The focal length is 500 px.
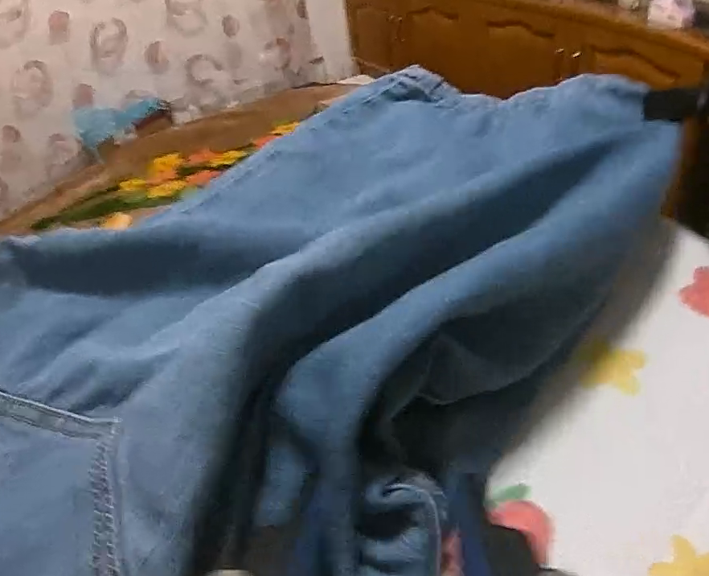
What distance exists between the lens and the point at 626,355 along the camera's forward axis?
181 millimetres

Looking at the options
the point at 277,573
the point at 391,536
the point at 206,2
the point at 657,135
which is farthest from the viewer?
the point at 206,2

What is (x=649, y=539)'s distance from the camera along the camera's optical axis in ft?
0.40

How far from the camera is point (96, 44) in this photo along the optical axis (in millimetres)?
1496

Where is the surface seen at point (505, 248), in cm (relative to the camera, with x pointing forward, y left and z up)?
(15.2, -4.7, 1.3)

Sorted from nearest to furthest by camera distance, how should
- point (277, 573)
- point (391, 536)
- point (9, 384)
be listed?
1. point (277, 573)
2. point (391, 536)
3. point (9, 384)

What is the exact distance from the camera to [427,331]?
0.429ft

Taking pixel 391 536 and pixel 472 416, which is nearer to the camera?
pixel 391 536

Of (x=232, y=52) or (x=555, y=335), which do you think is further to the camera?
(x=232, y=52)

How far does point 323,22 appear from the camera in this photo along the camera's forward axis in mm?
1921

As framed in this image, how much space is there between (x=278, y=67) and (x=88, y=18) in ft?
2.64

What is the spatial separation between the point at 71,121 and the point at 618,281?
6.270 feet

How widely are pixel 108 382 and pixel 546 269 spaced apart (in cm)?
14.5

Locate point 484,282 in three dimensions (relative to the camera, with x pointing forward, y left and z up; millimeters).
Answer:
(140, -37, 2)

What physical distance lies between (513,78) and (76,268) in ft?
4.91

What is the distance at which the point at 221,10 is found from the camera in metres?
1.67

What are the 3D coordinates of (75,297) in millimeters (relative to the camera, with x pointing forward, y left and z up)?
(192, 120, 1)

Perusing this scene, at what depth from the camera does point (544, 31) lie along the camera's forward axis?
121.0cm

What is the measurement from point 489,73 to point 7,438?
1634 mm

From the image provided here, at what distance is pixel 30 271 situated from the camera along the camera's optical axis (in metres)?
0.19

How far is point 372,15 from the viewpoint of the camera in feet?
5.99

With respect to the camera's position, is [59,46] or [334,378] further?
[59,46]

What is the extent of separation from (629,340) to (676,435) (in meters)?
0.05
